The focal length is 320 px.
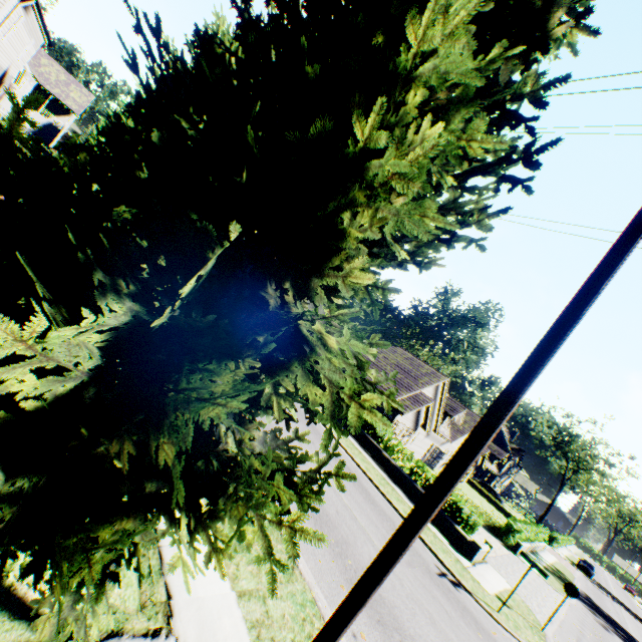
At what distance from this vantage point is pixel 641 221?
11.8 feet

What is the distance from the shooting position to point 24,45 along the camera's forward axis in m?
19.1

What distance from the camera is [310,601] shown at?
6129 mm

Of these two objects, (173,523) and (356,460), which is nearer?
(173,523)

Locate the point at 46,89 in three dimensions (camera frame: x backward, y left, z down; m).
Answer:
(-46.66, 39.88, -33.61)

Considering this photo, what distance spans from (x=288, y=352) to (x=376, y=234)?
1538 millimetres

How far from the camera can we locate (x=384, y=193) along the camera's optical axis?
328 centimetres

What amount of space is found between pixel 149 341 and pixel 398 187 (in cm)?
270

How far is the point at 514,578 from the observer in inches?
695

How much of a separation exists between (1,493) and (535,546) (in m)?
41.3

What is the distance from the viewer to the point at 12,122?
2232mm

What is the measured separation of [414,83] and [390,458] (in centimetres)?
1968

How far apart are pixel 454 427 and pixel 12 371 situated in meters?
39.9

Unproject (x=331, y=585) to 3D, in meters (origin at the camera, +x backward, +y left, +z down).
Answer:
(-7.12, -0.23, 5.87)

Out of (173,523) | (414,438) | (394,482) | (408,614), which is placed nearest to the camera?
(173,523)

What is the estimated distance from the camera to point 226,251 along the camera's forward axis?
12.6ft

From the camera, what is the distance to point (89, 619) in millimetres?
3650

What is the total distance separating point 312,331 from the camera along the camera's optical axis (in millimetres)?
3373

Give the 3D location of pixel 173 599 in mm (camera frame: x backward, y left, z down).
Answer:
(-4461, 2056, 3868)

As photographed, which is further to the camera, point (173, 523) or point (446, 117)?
point (446, 117)

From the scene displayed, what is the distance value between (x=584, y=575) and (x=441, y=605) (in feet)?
174

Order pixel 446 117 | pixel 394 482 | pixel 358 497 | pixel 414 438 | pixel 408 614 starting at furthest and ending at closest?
pixel 414 438
pixel 394 482
pixel 358 497
pixel 408 614
pixel 446 117
